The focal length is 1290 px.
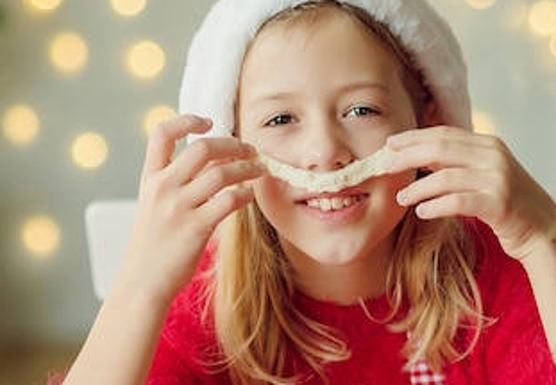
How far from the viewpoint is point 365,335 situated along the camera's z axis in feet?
4.52

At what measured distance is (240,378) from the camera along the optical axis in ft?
4.27

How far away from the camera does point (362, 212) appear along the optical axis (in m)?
1.24

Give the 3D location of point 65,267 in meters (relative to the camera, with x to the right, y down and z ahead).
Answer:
(-0.53, 0.19, 3.25)

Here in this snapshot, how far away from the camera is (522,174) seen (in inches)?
44.6

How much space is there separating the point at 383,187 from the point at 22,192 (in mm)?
2091

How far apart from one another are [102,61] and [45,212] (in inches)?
15.9

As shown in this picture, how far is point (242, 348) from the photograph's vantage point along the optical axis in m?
1.28

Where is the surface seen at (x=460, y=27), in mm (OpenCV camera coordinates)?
(430, -388, 3045)

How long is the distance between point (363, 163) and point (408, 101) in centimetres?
12

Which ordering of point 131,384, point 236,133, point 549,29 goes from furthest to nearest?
point 549,29 → point 236,133 → point 131,384

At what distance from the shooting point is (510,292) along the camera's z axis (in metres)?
1.32

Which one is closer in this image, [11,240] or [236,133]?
[236,133]

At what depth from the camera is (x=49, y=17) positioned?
3.09 metres

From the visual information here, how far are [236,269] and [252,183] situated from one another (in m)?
0.13

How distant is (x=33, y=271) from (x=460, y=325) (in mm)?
2078

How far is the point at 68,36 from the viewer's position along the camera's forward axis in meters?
3.10

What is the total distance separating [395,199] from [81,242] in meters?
2.07

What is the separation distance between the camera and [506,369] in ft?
4.16

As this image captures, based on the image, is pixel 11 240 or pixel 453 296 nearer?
pixel 453 296

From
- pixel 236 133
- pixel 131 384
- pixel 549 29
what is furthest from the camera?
pixel 549 29

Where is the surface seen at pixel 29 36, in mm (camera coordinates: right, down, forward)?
(-589, -369, 3098)
